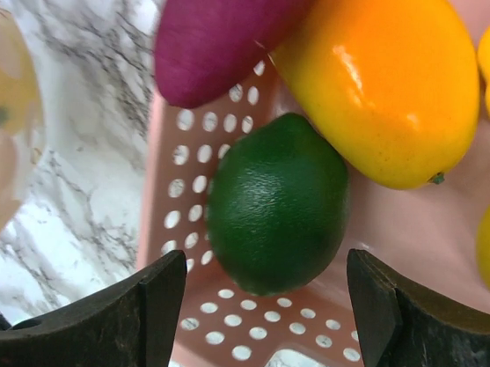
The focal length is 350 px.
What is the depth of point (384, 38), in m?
0.122
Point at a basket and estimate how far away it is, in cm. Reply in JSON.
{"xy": [230, 330], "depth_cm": 16.8}
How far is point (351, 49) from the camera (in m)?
0.125
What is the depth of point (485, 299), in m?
0.171
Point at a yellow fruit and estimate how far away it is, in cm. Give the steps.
Pixel: (381, 72)
Edges: (293, 94), (479, 94)
Apparent span = 479 - 293 = 186 px
True span ≈ 7.0 cm
Distance = focal length · true span / apparent span = 350 · 7.0 / 186 = 13.2 cm
